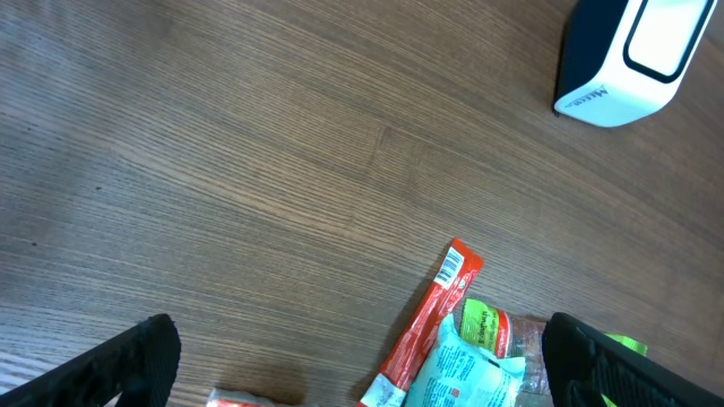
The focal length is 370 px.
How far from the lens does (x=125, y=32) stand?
0.232 meters

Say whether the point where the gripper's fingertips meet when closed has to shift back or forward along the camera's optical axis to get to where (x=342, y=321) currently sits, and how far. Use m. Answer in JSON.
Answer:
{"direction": "forward", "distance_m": 0.179}

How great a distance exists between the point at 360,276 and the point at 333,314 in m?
0.035

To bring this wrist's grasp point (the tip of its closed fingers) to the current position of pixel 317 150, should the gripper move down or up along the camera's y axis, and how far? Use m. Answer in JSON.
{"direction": "up", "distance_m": 0.073}

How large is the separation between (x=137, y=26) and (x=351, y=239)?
0.662 feet

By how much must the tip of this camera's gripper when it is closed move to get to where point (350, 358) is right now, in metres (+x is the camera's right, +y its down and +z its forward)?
(-0.008, 0.083, 0.181)

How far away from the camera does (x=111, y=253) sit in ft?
0.743

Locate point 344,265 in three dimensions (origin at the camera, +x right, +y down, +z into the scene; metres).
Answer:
(-0.014, 0.046, 0.277)

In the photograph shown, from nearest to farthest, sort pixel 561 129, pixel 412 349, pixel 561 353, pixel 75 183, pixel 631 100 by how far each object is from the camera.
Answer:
pixel 561 353 < pixel 75 183 < pixel 412 349 < pixel 631 100 < pixel 561 129

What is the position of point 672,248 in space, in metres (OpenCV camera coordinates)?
(0.346, 0.049, 0.405)

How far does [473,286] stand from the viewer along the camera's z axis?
315 mm

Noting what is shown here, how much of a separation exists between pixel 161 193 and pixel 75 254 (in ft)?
0.196

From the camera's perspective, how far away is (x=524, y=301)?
1.092ft

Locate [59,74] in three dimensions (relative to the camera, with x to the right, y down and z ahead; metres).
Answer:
(-0.184, -0.079, 0.220)

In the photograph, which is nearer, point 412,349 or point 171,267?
point 171,267

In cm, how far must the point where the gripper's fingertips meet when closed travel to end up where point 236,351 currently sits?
18.8

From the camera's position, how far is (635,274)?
38.3 cm

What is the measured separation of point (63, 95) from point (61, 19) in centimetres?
4.6

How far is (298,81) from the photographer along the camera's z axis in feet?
0.883

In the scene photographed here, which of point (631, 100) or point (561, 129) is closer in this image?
point (631, 100)

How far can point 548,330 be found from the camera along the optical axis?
0.307 feet

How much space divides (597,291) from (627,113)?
0.173 meters

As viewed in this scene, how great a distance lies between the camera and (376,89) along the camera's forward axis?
0.951 feet

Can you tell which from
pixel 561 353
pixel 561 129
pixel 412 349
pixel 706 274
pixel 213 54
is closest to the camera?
pixel 561 353

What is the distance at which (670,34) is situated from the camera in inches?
11.66

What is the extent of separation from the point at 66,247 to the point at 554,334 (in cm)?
26.0
